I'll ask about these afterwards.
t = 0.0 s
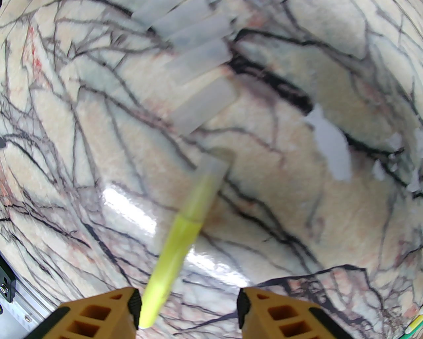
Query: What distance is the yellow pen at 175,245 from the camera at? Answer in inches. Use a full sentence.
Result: The z-distance from the camera to the yellow pen at 175,245 is 4.7 inches.
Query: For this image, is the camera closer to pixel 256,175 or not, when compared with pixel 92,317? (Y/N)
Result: N
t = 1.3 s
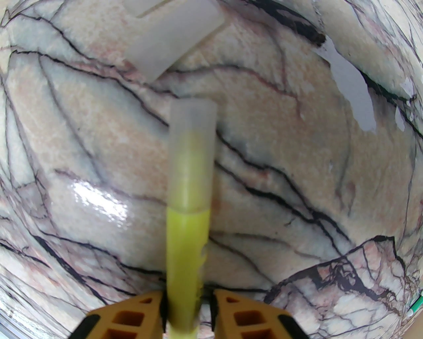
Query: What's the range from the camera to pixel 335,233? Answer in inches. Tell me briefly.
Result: The depth at pixel 335,233 is 3.5 inches.
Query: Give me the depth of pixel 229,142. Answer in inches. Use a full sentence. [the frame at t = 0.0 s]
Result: Seen from the camera, pixel 229,142 lies at a depth of 4.8 inches.
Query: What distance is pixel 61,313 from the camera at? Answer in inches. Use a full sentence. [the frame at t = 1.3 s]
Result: From where the picture was taken, pixel 61,313 is about 3.8 inches away.
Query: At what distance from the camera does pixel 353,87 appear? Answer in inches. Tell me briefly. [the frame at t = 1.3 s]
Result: The photo places pixel 353,87 at a depth of 2.9 inches.
